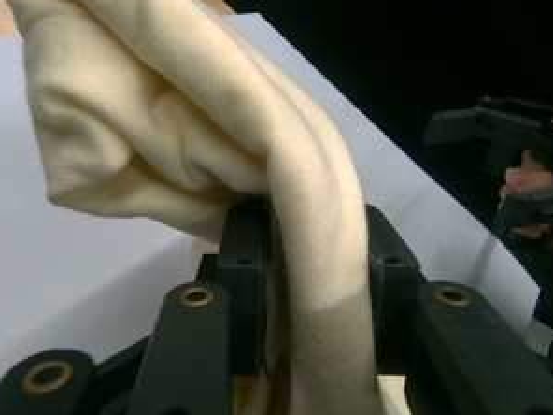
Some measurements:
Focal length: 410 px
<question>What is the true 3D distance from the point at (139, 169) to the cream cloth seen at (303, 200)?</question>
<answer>roughly 4.2 centimetres</answer>
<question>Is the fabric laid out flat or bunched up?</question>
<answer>The fabric is bunched up and folded over itself.</answer>
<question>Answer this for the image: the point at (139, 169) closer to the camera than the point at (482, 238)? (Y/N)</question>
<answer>Y</answer>
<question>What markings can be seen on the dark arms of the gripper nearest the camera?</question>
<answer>They have round, brass-coloured rings set into them.</answer>
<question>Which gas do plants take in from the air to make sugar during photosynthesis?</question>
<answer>Plants take in carbon dioxide.</answer>
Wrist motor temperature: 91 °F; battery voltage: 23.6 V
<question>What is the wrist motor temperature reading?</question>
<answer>The wrist motor temperature is 91 °F.</answer>
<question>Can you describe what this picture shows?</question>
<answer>A black gripper is holding a piece of cream fabric above a white surface, with a hand and another black device visible at the right.</answer>
